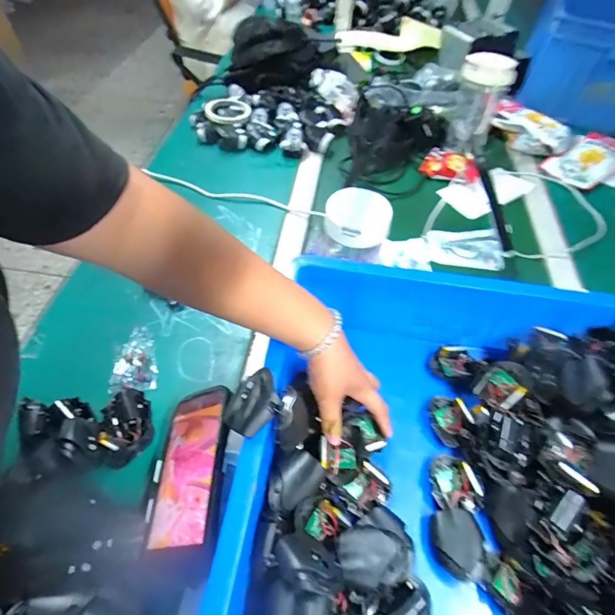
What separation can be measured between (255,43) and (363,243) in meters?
0.684

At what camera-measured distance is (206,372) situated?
495 mm

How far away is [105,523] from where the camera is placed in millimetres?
366

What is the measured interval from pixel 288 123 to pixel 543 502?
2.546 feet

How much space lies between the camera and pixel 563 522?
350 millimetres

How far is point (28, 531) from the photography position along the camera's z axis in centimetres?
35.2

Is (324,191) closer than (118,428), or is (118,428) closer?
(118,428)

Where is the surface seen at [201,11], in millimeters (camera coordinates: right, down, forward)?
(-329, -916, 1198)

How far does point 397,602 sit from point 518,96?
1044mm

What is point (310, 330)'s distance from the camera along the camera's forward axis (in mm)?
364

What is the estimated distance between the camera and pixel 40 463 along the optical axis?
0.384 m

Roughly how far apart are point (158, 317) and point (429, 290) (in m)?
0.368

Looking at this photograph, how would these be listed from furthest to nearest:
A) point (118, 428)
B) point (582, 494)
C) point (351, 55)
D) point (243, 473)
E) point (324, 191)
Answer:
point (351, 55) > point (324, 191) > point (118, 428) > point (582, 494) > point (243, 473)

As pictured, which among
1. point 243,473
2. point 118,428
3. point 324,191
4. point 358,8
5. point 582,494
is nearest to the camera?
point 243,473

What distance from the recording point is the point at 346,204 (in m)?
0.480

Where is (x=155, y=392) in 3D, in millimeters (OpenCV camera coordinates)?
(-187, 105, 476)

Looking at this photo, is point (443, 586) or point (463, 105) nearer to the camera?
point (443, 586)

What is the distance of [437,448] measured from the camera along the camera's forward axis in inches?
17.53

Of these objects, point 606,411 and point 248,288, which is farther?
point 606,411

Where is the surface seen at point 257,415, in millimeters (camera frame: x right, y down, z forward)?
(-43, 92, 331)

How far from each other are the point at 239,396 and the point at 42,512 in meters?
0.217

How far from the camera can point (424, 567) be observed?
1.254ft

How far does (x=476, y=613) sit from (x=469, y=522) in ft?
0.254
